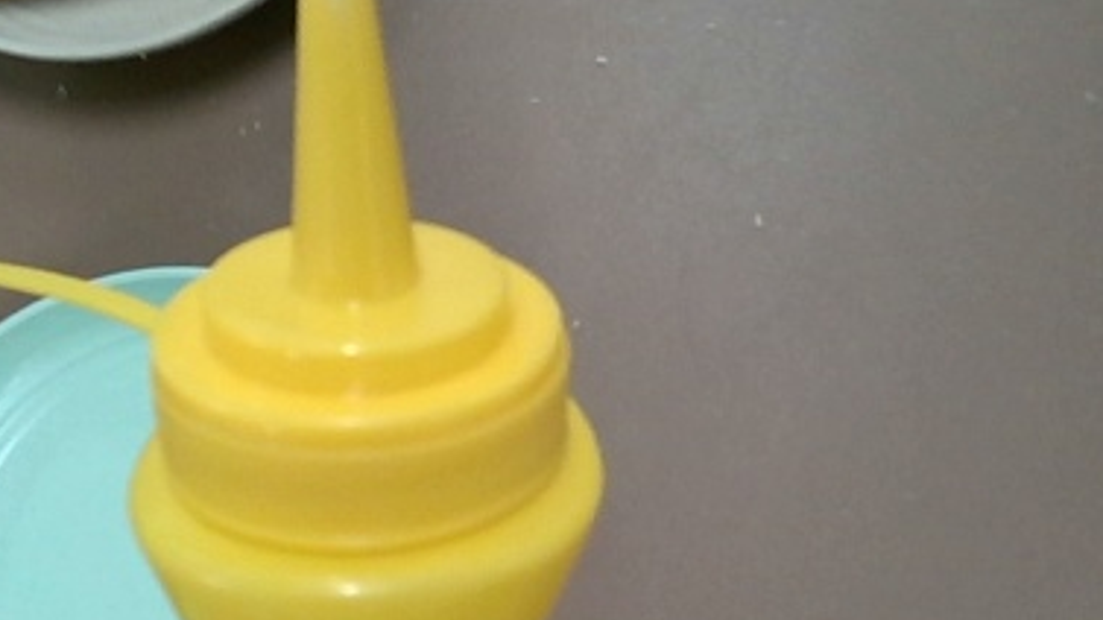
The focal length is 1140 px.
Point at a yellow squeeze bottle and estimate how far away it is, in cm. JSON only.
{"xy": [370, 475], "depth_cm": 8.8}
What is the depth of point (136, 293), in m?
0.33
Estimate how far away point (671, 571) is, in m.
0.33
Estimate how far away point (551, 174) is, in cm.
34.4
